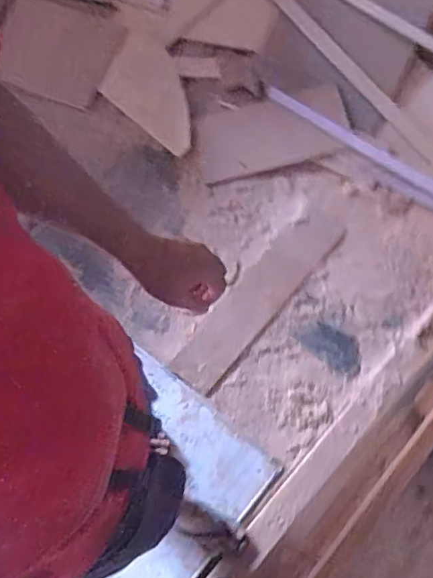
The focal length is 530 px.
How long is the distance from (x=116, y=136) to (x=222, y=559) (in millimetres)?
1211

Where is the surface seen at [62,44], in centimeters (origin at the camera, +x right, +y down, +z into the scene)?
(-46.6, -73.7, 179.9)

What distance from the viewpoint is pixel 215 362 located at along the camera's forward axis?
1.416 meters

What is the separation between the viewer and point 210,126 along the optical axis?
1656mm

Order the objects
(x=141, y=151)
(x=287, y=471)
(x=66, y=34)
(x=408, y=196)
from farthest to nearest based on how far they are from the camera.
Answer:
(x=66, y=34) > (x=141, y=151) > (x=408, y=196) > (x=287, y=471)

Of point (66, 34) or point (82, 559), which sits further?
point (66, 34)

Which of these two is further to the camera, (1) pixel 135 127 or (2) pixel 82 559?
(1) pixel 135 127

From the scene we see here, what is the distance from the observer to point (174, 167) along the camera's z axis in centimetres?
161.4

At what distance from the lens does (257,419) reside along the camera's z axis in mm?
1358

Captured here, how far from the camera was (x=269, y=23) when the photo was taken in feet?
5.538

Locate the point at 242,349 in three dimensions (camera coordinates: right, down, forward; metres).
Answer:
(0.075, 0.172, 1.433)

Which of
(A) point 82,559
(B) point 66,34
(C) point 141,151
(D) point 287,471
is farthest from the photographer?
(B) point 66,34

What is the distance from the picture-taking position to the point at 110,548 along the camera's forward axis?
0.677m

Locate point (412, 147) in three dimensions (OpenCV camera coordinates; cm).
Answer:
(57.6, -40.4, 156.5)

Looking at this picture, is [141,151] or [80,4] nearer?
[141,151]

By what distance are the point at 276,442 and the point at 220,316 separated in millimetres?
380

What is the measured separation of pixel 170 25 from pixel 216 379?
44.42 inches

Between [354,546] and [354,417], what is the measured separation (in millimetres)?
788

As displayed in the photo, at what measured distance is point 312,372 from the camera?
1.385 m

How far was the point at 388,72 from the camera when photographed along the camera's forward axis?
1.606 m

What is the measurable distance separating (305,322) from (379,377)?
0.826 feet

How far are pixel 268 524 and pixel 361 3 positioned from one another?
57.99 inches

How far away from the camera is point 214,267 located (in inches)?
26.16
